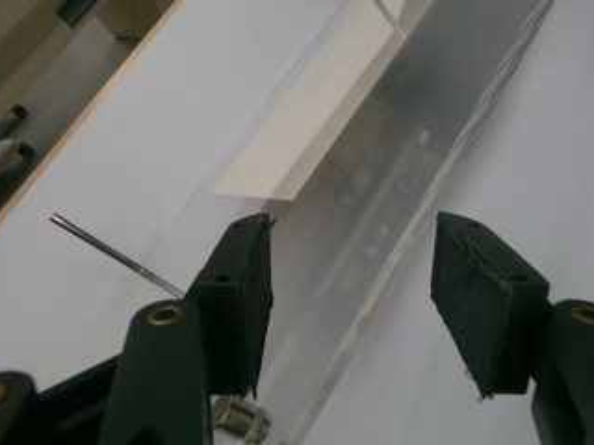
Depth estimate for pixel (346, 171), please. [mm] Approx. 265 mm.
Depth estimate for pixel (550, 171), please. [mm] Approx. 214 mm.
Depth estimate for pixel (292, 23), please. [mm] Approx. 373 mm.
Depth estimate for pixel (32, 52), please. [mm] Approx. 1241 mm.
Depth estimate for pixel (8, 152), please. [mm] Approx. 1599 mm.
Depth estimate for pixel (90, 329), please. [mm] Approx. 283 mm.
